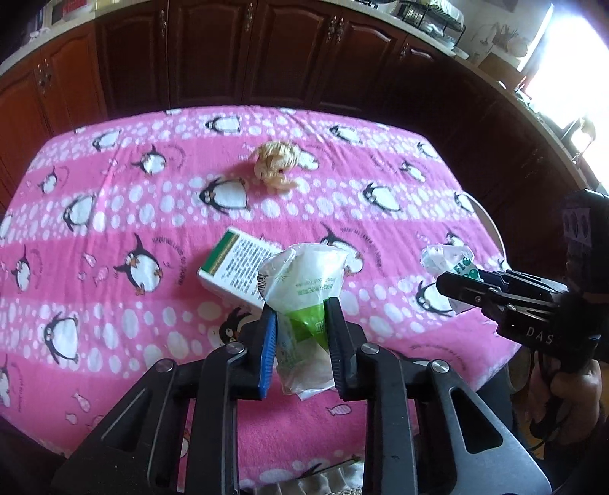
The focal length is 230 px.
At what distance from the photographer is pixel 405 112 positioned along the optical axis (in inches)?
51.78

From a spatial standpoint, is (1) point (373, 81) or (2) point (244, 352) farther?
(1) point (373, 81)

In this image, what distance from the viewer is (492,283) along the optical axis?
0.147 metres

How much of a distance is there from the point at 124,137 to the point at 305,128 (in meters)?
0.278

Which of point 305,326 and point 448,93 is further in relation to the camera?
point 448,93

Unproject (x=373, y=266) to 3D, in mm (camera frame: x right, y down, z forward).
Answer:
(74, 17, 233)

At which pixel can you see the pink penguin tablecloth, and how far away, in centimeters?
(113,228), 18.3 centimeters

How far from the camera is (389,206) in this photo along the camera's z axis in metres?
0.283

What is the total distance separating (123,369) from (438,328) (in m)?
0.285

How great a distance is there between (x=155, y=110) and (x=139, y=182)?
1157mm

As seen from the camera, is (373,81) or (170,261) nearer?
(170,261)

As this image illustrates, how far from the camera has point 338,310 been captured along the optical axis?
10.2cm

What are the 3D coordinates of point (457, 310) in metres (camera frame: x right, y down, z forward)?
(0.127, 0.049, 0.156)

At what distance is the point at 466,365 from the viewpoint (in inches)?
5.98

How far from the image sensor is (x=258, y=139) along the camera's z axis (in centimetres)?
28.7

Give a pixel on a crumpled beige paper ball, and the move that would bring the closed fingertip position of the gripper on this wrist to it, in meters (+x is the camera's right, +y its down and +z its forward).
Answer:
(275, 167), offset (-0.026, -0.119, 0.101)

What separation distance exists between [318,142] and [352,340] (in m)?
0.298

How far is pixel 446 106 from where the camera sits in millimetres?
1074

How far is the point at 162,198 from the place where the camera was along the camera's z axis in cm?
21.3
